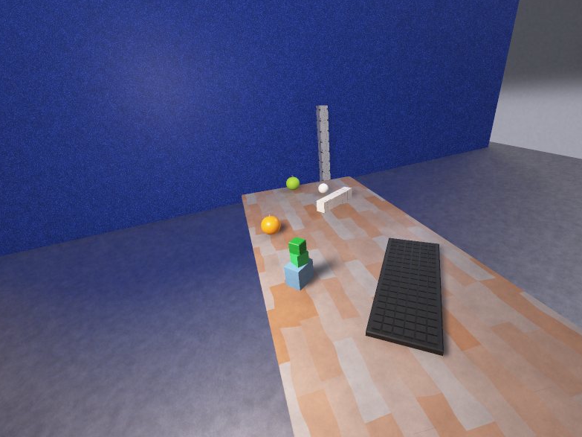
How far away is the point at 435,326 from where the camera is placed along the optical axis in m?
0.515

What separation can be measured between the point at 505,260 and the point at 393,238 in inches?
72.10

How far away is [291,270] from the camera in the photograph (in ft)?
2.140

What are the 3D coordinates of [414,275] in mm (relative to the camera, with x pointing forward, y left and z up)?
(647, -285, -133)

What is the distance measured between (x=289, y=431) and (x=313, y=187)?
1064 mm

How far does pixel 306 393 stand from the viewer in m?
0.444

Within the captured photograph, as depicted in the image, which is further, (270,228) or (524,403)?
(270,228)

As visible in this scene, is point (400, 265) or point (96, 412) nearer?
point (400, 265)

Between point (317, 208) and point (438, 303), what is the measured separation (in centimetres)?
56.3

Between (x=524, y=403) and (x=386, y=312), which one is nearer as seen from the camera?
(x=524, y=403)

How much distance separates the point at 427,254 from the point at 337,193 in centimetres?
44.1

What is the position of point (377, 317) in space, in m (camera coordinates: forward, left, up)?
(0.547, -0.169, -0.194)

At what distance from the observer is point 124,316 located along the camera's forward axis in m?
1.930

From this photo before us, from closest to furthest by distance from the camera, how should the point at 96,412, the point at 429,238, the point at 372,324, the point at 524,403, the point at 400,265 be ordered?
the point at 524,403 < the point at 372,324 < the point at 400,265 < the point at 429,238 < the point at 96,412

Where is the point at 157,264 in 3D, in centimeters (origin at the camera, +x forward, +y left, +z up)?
(249.0, 119.7, -41.3)

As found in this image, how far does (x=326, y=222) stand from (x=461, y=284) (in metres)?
0.444

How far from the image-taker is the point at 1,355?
172.5cm

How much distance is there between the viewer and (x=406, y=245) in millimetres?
762

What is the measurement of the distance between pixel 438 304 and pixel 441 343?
3.94 inches

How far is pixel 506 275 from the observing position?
6.332ft

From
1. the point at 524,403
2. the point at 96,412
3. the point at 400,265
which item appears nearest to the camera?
the point at 524,403

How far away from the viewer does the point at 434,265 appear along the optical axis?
0.673 m

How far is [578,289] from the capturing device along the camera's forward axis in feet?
5.753
